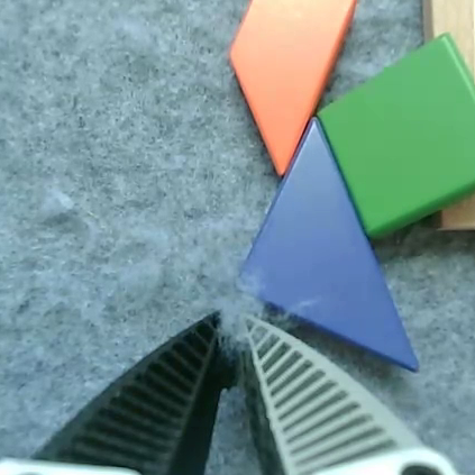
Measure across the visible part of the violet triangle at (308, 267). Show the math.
Real size ≈ 3.0 cm
Endpoints: (252, 292), (369, 242)
Size in pixels = √((369 - 252)² + (292 - 242)²) = 127 px
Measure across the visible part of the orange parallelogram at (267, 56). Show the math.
Real size ≈ 2.6 cm
Endpoints: (232, 42), (328, 81)
Size in pixels = √((328 - 232)² + (81 - 42)²) = 104 px
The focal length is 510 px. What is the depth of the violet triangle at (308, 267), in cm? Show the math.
Depth = focal length · real size / size in pixels = 510 · 3.0 / 127 = 12.0 cm
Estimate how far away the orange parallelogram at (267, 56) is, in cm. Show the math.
Depth = focal length · real size / size in pixels = 510 · 2.6 / 104 = 12.8 cm
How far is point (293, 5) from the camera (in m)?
0.13
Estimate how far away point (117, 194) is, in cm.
13.7
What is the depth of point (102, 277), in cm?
13.6
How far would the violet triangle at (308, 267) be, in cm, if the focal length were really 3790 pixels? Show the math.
Depth = focal length · real size / size in pixels = 3790 · 3.0 / 127 = 89.5 cm
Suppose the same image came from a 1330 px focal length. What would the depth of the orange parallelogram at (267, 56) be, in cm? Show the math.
Depth = focal length · real size / size in pixels = 1330 · 2.6 / 104 = 33.2 cm
